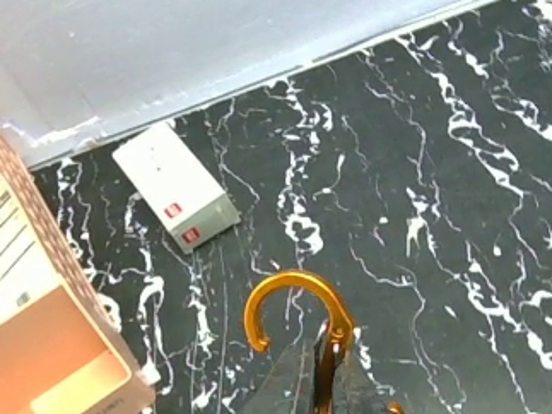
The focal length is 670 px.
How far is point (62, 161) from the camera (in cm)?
62.6
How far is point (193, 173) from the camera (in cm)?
53.8
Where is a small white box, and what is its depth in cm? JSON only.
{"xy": [176, 185], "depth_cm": 53.4}
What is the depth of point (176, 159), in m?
0.550
